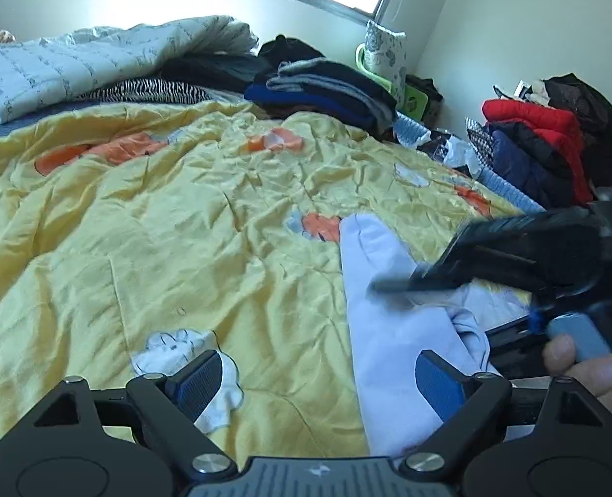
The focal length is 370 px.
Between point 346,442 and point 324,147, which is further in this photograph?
point 324,147

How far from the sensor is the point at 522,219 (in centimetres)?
16.6

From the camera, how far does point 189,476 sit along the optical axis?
2.15 inches

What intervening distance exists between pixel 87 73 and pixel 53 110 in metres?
0.124

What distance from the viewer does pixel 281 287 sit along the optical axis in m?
0.274

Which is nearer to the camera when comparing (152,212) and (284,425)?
(284,425)

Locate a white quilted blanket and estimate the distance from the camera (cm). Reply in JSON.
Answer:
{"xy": [78, 60], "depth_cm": 59.0}

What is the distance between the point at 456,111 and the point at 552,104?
1042 mm

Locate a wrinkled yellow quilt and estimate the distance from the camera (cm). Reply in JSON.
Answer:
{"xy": [167, 256], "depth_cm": 26.2}

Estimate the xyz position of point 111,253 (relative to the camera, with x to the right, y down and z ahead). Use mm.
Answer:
(-142, 2, 241)

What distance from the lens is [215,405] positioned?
181mm

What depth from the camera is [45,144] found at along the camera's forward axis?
0.339 meters

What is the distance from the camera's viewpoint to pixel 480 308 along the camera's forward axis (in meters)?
0.327

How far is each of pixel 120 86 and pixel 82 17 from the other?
1173 mm

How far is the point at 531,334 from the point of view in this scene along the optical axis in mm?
185

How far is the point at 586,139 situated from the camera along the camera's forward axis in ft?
4.417

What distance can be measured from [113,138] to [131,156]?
0.170 ft

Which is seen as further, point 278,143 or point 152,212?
point 278,143

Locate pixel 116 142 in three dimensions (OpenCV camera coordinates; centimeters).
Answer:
(-24.0, -13.7, 40.7)
